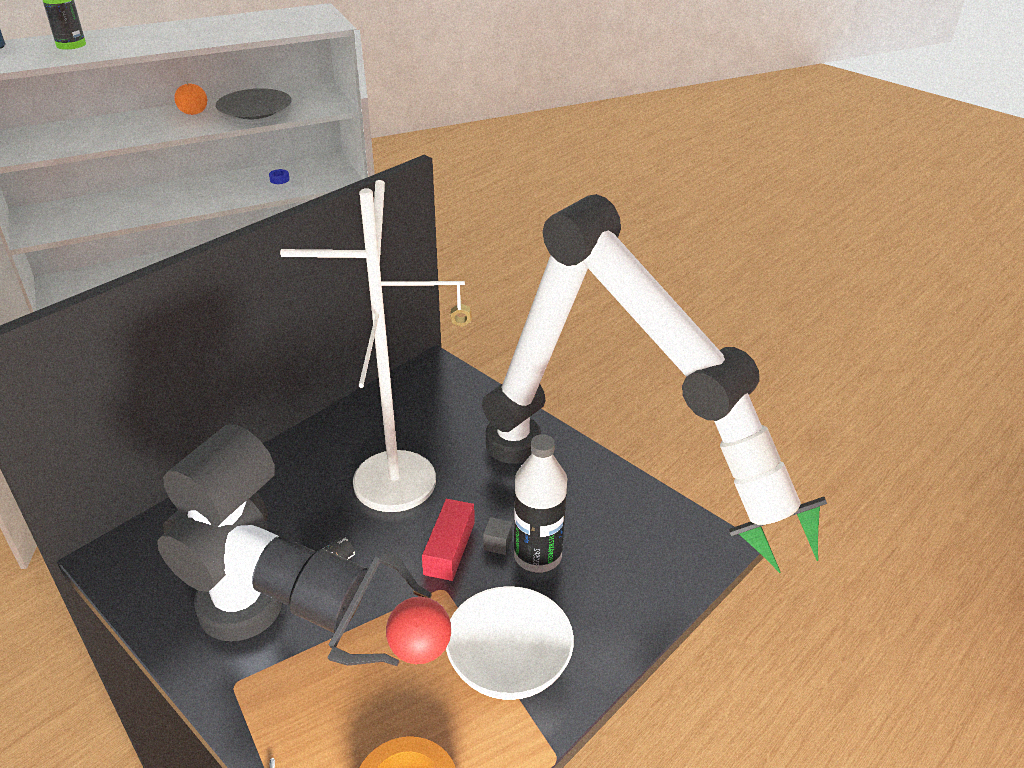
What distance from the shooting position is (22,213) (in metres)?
2.269

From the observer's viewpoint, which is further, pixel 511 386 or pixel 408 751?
pixel 511 386

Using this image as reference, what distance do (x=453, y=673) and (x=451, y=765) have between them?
0.154 metres

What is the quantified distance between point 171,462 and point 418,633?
57.1 centimetres

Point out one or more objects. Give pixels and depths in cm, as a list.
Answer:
- bottle (539, 508): 116.7 cm

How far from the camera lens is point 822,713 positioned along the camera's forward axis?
1.893 m

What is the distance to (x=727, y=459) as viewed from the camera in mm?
1125

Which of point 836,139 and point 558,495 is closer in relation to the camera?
point 558,495

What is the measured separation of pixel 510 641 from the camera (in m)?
1.152

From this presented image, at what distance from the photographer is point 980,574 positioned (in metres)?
2.188

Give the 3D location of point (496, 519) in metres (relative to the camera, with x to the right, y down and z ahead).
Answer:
(-0.022, 0.193, 1.278)

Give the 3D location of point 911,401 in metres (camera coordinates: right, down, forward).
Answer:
(1.202, 0.053, 2.703)

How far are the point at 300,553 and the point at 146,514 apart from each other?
445 millimetres

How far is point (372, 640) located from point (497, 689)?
7.00 inches

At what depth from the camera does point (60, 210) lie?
89.92 inches

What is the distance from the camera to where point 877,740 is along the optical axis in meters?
1.846

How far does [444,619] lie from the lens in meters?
0.969

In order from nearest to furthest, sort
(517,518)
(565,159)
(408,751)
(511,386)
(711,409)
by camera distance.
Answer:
1. (408,751)
2. (711,409)
3. (517,518)
4. (511,386)
5. (565,159)
